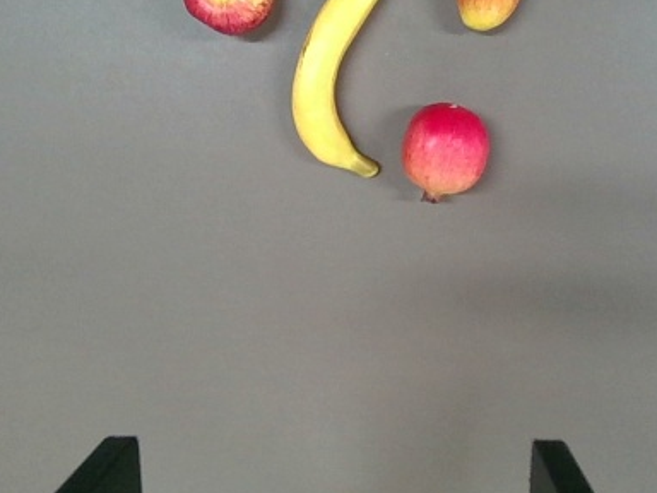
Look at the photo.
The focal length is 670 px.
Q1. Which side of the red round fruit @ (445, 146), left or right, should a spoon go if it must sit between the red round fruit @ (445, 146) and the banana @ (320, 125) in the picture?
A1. left

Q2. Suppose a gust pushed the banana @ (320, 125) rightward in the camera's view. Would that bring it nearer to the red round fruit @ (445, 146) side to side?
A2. yes

